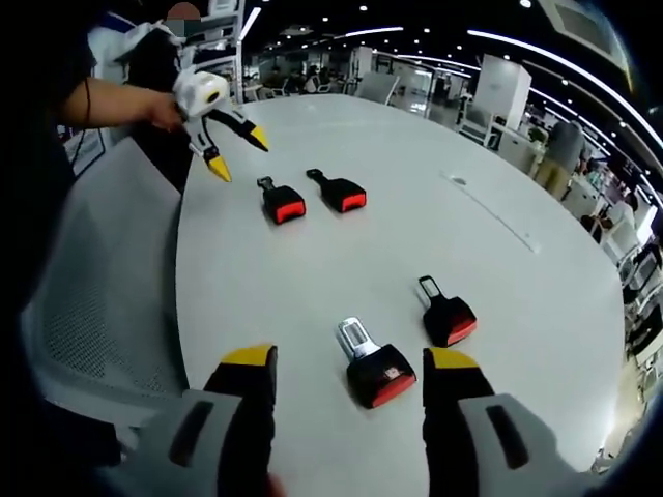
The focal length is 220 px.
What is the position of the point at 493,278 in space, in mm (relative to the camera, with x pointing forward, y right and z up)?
(268, 232, -36)

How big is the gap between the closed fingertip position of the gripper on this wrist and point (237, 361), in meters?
0.066

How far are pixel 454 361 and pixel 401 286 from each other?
0.171 metres

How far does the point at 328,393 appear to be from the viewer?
0.168 m

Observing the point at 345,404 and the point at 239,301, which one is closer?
the point at 345,404

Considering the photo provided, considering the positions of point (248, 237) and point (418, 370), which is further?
point (248, 237)

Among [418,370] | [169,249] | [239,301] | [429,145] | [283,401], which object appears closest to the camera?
[283,401]

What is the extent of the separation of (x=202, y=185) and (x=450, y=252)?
49.3 centimetres

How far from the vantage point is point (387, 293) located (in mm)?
246

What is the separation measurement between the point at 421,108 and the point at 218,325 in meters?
5.713

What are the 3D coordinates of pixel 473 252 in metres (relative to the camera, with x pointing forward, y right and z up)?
(0.302, 0.215, 0.003)

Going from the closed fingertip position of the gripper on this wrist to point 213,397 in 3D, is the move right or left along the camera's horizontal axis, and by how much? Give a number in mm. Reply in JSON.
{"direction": "left", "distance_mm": 50}

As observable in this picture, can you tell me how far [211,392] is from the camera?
0.061 metres

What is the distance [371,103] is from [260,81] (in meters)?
4.435

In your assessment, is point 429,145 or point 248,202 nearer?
point 248,202

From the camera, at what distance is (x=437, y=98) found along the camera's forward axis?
12.302ft

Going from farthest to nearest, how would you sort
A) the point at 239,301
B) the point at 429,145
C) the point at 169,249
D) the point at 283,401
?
1. the point at 429,145
2. the point at 169,249
3. the point at 239,301
4. the point at 283,401

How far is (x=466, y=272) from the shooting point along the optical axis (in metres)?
0.272

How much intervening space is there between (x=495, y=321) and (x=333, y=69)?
6150mm

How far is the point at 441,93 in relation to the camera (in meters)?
3.629

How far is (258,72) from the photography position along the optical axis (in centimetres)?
360.0

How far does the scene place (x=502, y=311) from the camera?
23.0 centimetres

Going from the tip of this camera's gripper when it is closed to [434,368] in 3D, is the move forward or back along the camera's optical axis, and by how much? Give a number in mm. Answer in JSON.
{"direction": "back", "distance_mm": 44}

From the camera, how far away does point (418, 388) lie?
17.1 cm

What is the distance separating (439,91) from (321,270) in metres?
5.588

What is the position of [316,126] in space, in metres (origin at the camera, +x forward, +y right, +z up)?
(0.686, -0.080, 0.452)

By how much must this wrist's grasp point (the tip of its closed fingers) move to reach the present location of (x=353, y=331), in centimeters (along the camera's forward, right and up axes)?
(8.5, 1.1, -1.7)
